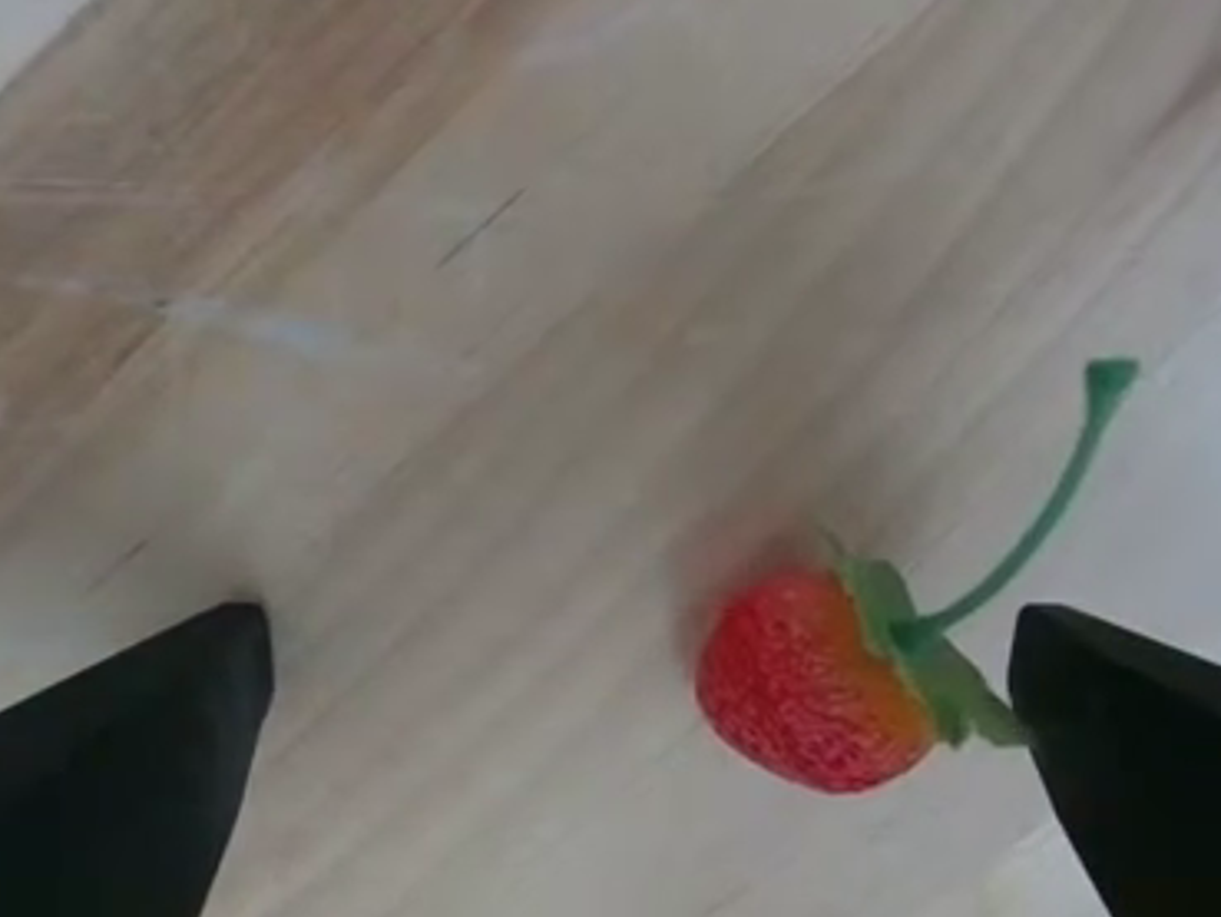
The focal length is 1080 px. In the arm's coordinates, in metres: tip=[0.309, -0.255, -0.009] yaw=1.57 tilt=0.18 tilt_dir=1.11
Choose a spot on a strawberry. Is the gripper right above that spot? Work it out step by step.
Strawberry: at (815, 683)
Spot straight below the gripper: (634, 640)
Gap right in the picture ≈ 0.015 m
Gap up in the picture ≈ 0.001 m
Picture right, in the arm's axes = (cos(yaw), sin(yaw)) = (cos(1.57), sin(1.57)) = (0.001, 1.000)
Picture up, in the arm's axes = (-sin(yaw), cos(yaw)) = (-1.000, 0.001)
Move = gap right × picture right + gap up × picture up = 0.015 × (0.001, 1.000) + 0.001 × (-1.000, 0.001) = (-0.001, 0.015) m
Target = tip + move = (0.309, -0.255) + (-0.001, 0.015) = (0.308, -0.240) m
Distance to move = √((-0.001)² + 0.015²) = 0.015 m
Lined up (within 0.02 m)? 0.015 < 0.02, so yes
